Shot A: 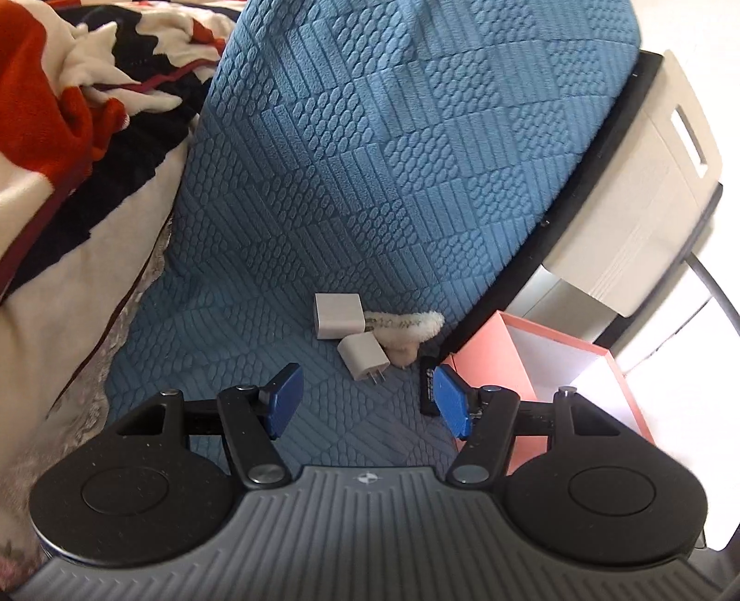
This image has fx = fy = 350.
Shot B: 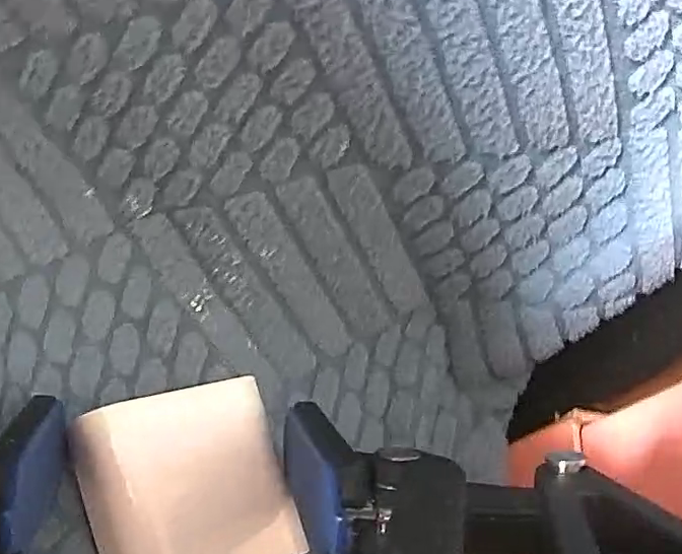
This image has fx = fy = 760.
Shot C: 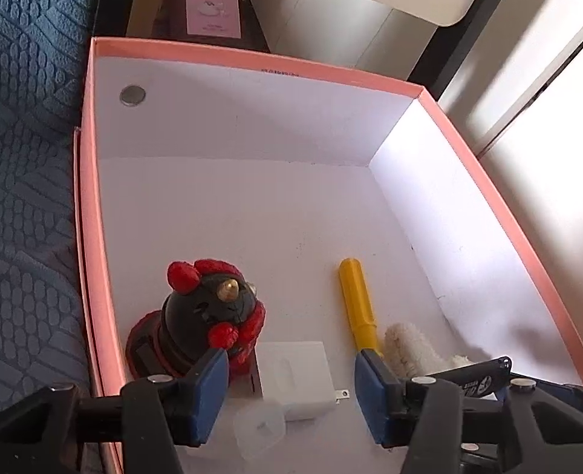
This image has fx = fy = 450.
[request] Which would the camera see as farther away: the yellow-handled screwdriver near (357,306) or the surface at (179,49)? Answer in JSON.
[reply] {"estimate": "yellow-handled screwdriver near (357,306)"}
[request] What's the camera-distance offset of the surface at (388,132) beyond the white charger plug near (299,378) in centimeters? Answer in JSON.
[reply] {"estimate_cm": 17.4}
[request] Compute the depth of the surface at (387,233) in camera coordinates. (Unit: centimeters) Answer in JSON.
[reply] {"estimate_cm": 46.0}
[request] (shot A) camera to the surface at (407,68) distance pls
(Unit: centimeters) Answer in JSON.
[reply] {"estimate_cm": 26.1}
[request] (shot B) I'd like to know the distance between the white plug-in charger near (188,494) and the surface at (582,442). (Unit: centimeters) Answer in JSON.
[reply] {"estimate_cm": 15.3}
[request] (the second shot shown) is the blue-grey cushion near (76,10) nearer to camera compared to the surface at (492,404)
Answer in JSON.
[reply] {"estimate": true}
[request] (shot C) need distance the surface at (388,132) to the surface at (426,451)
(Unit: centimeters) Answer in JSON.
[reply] {"estimate_cm": 43.4}
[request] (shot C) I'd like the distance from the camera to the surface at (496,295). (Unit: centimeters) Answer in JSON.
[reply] {"estimate_cm": 37.4}
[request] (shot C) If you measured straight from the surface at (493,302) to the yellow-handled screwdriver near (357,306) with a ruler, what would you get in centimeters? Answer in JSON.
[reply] {"estimate_cm": 12.9}
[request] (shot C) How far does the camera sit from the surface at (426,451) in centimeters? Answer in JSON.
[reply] {"estimate_cm": 7.0}
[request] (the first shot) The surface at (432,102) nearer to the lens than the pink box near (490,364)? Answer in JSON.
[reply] {"estimate": true}
